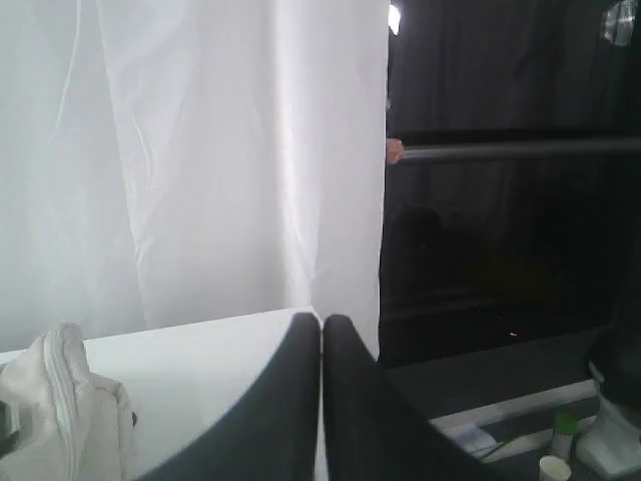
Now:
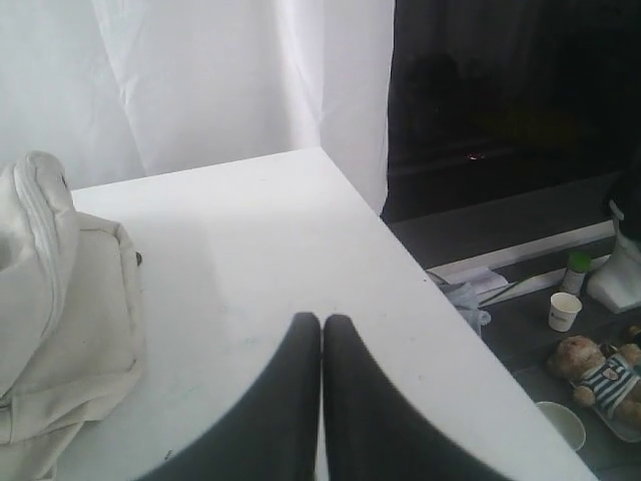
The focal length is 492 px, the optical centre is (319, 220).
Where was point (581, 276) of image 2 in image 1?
[568, 438]
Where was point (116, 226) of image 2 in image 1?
[117, 386]
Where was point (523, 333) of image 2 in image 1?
out of view
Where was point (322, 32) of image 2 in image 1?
[318, 207]
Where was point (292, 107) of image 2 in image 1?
[289, 267]
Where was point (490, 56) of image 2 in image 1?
[470, 213]
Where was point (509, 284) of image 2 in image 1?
[497, 443]
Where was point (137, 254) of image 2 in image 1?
[133, 413]
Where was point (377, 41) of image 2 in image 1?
[366, 215]
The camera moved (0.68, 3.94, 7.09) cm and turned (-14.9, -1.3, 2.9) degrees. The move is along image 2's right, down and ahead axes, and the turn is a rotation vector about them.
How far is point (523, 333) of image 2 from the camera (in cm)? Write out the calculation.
Same point in image 1: out of view, so can't triangulate
Estimated depth ≈ 133.9 cm
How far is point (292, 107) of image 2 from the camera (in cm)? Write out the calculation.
Same point in image 1: (289, 267)
Lens distortion: small
Without the rotation = (289, 267) rotated by (14.9, 1.3, -2.9) degrees = (299, 139)
Parallax in y = 139 - 107 = 32 px
Pixels from centre = 139 - 220 = -81 px
Depth = (focal length * move down - pixels from centre * move ahead) / parallax = (492 * 3.94 - (-81) * 7.09) / 32 = (1938.48 - (-574.29)) / 32 = 2512.77 / 32 = 78.5 cm
